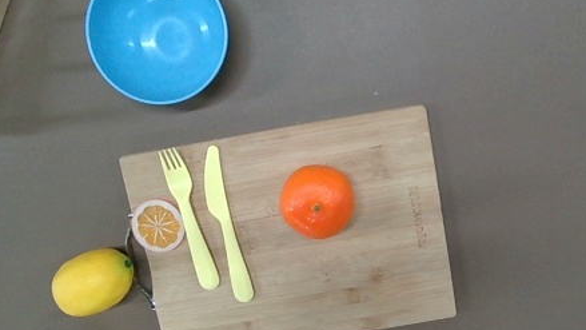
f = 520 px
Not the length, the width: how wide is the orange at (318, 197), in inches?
About 2.8 inches.
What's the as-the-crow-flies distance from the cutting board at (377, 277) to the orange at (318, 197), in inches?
About 5.1 inches, straight-line.
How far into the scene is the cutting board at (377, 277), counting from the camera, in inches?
It's 22.4 inches away.
